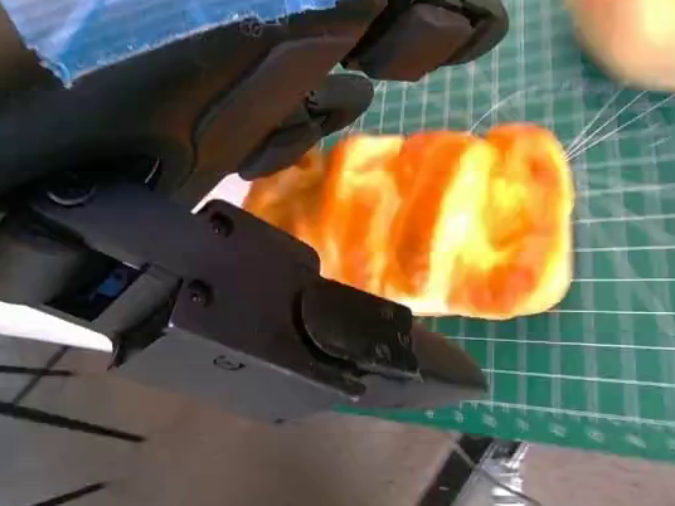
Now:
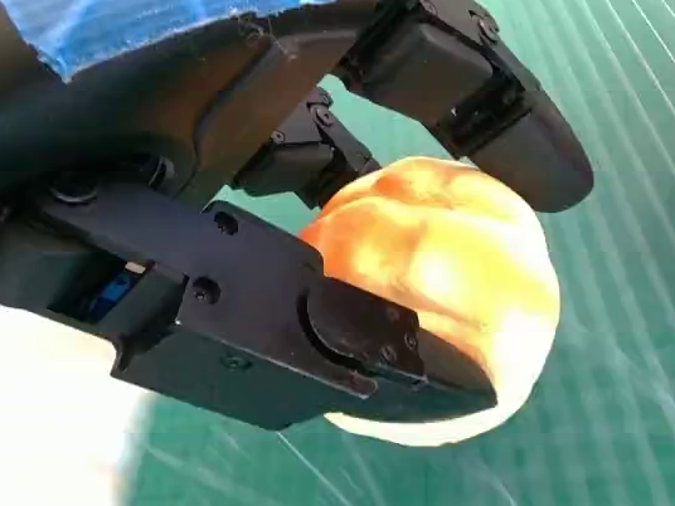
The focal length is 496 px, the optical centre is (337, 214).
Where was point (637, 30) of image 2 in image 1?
out of view
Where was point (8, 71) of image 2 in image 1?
on the gripper
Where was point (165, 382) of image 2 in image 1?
on the gripper
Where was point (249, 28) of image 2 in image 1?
on the gripper
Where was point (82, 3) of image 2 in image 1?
moved
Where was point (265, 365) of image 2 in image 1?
on the gripper
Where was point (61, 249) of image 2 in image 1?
on the gripper
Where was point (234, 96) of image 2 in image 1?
on the gripper
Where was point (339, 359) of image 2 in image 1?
on the gripper
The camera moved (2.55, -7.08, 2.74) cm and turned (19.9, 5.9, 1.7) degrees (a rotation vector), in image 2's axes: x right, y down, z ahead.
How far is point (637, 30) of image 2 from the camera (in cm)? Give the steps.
Same point in image 1: out of view, so can't triangulate
Depth by eye ≈ 24.6 cm
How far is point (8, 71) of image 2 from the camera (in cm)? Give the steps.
Same point in image 1: it moves with the camera, so can't triangulate
Depth by eye ≈ 5.1 cm
